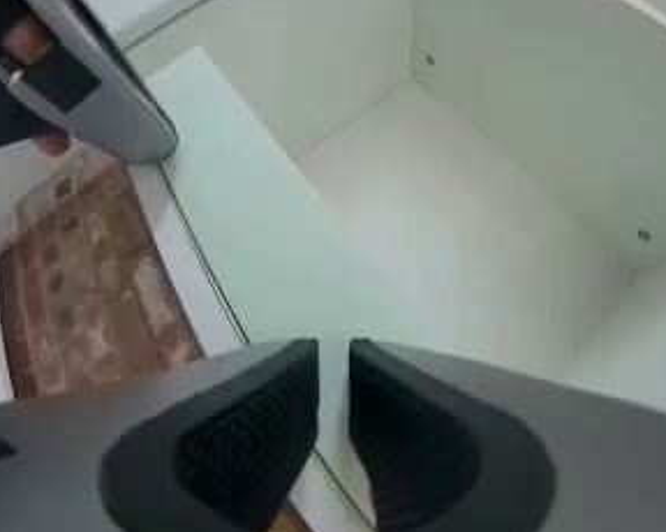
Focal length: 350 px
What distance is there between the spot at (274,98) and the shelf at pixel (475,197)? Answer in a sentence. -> The spot at (274,98) and the shelf at pixel (475,197) are 251 millimeters apart.
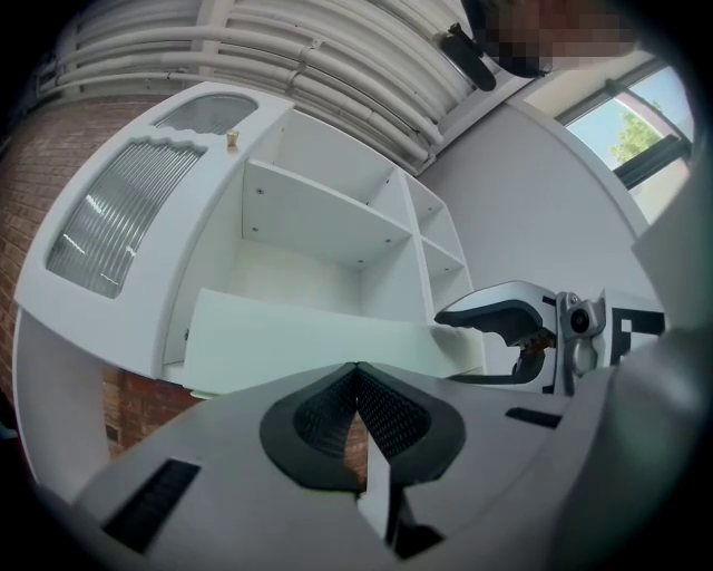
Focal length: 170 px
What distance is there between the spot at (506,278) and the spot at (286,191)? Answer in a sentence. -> The spot at (506,278) and the spot at (286,191) are 962 millimeters apart.
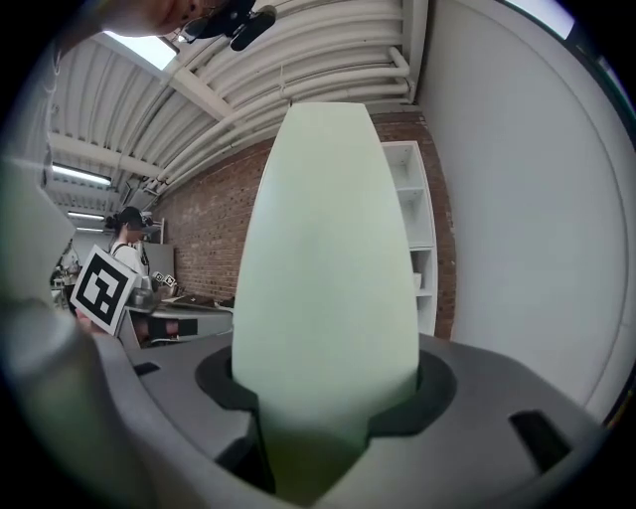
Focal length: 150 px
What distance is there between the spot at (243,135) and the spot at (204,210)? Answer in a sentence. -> The spot at (243,135) and the spot at (204,210) are 1048 millimeters apart.
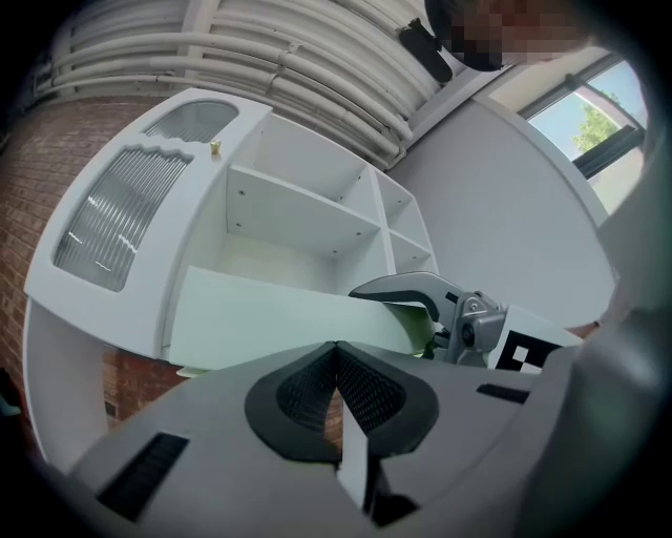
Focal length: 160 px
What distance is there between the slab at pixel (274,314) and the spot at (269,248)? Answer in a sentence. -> The slab at pixel (274,314) and the spot at (269,248) are 430 millimeters apart.
